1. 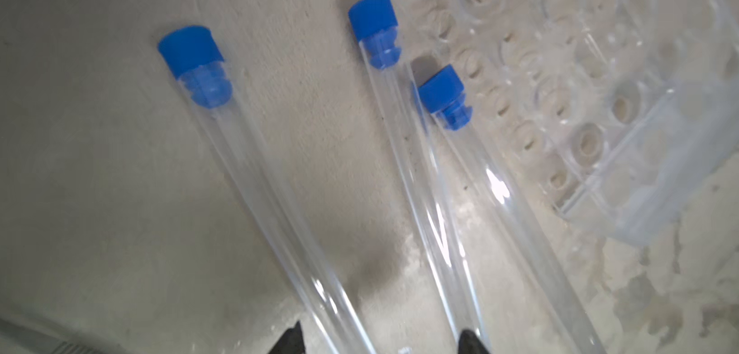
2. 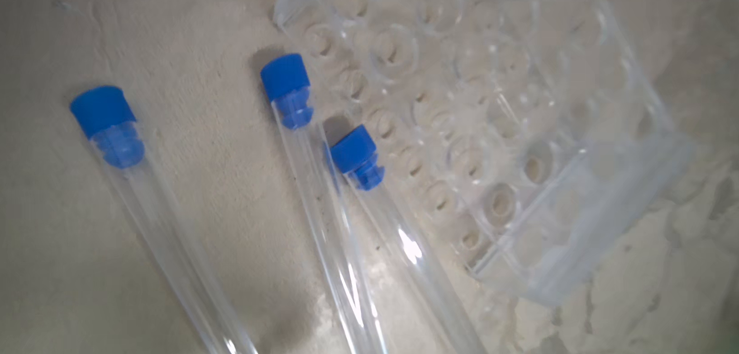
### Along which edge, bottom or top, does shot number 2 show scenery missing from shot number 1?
top

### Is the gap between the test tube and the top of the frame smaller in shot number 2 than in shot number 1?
no

